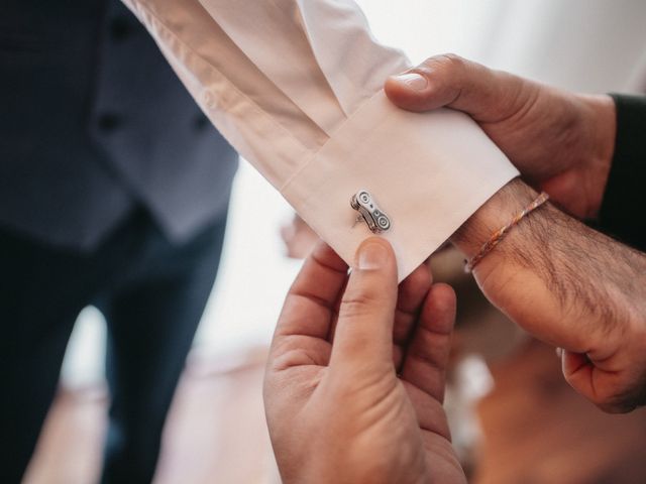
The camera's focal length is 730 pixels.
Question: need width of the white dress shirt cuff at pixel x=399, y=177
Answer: Approximately 4.7in.

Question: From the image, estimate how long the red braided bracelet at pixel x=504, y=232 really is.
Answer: Approximately 2.4in.

